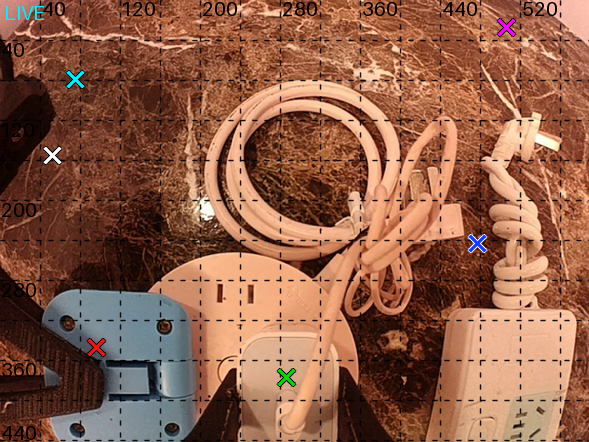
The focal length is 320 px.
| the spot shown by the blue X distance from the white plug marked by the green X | 14cm. |
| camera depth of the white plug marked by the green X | 8cm. |
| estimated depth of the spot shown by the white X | 18cm. |
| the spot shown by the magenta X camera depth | 20cm. |
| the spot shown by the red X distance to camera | 9cm. |
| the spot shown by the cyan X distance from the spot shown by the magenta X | 37cm. |
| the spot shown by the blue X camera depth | 16cm. |
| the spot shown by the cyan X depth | 20cm. |
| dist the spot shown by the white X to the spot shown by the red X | 17cm. |
